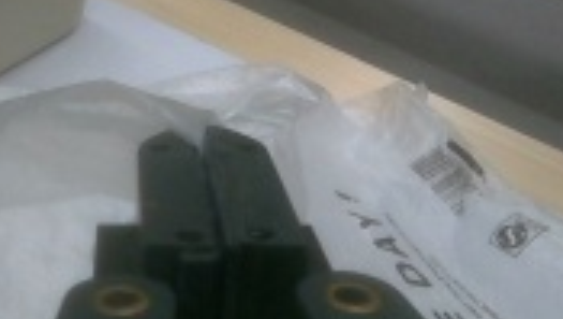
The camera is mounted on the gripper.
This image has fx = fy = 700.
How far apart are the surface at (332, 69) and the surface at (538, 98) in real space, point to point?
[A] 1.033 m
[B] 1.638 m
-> [B] 1.638 m
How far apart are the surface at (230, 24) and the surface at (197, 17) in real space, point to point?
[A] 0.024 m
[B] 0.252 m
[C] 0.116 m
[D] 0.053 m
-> [A] 0.024 m
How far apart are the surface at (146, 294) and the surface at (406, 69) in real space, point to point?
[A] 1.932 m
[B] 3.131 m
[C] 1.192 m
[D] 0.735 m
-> [A] 1.932 m
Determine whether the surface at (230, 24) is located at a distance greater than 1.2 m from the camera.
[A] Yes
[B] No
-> [B] No
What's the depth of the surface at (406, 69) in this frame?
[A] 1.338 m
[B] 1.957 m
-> [B] 1.957 m
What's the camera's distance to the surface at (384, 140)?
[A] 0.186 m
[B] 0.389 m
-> [B] 0.389 m
